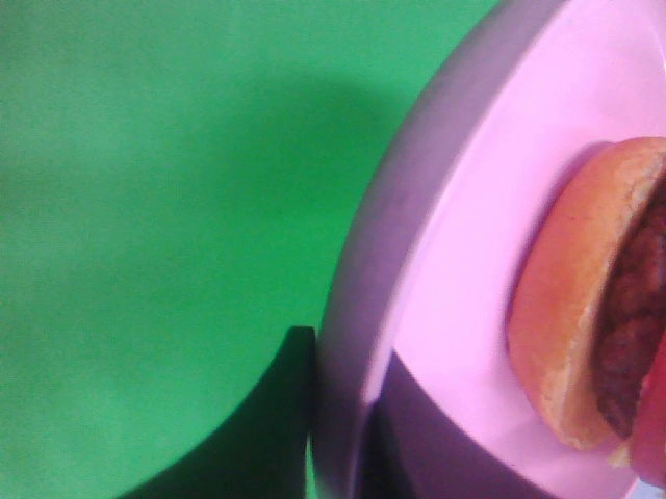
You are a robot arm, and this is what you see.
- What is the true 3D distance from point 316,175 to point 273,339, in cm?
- 11.1 cm
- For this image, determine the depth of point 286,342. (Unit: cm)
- 10.5 cm
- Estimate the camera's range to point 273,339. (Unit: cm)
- 33.7 cm
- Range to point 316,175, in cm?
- 31.3 cm
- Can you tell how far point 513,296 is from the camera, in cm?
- 15.2 cm
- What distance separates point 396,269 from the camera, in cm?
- 8.1 cm
